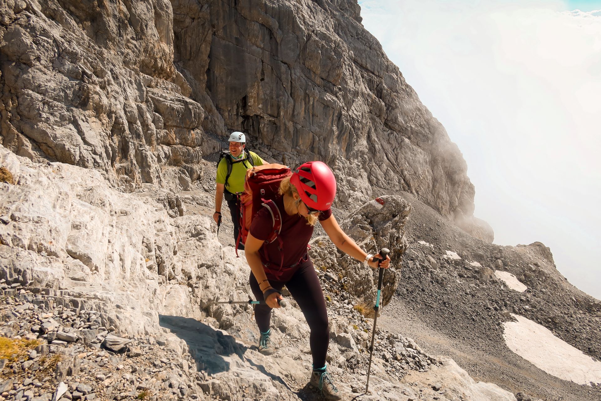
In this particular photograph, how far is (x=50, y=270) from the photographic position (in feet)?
9.12

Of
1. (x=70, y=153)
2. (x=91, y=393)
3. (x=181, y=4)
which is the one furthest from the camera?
(x=181, y=4)

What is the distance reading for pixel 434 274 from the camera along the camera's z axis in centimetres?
2344

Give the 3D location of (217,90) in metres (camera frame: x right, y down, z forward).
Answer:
(-7.93, -10.50, 30.67)

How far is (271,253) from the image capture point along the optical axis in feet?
10.9

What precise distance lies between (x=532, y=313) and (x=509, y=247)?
881 centimetres

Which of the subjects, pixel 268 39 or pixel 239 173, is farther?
pixel 268 39

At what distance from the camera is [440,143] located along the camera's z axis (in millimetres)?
51469

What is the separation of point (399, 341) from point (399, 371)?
42.0 inches

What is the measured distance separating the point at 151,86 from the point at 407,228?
25.3 metres

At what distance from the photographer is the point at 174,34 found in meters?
27.8

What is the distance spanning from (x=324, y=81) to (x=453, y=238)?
2203cm

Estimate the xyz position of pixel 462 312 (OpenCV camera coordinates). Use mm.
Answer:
(10536, 7244, 20797)

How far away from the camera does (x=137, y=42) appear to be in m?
17.9

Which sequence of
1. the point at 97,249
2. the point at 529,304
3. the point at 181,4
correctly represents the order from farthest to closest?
the point at 181,4
the point at 529,304
the point at 97,249

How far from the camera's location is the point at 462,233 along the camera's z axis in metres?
33.3

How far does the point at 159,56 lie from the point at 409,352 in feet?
70.9

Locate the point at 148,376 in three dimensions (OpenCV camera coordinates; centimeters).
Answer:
(-118, 136, 249)

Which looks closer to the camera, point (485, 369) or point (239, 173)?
point (239, 173)

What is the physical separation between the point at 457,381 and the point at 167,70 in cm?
2351

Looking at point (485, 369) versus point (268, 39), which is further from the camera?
point (268, 39)

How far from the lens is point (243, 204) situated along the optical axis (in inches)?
139

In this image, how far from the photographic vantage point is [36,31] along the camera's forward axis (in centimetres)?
1034
